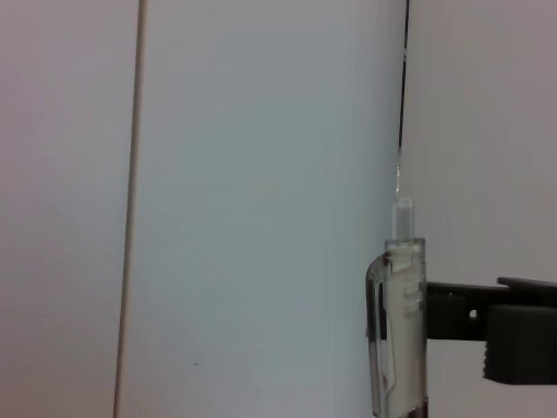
[INFO] depth reading for the spot at pixel (257, 80): 0.551 m
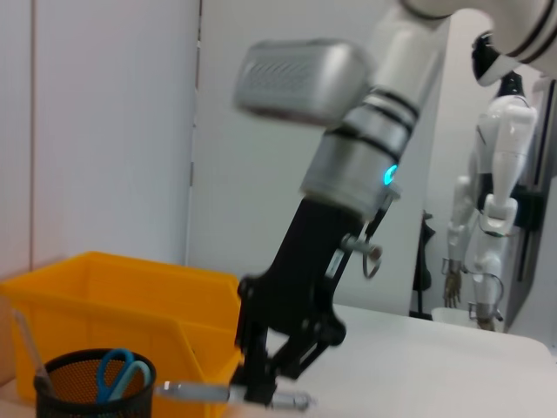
[INFO] depth reading for the spot at pixel (505, 146): 1.927 m
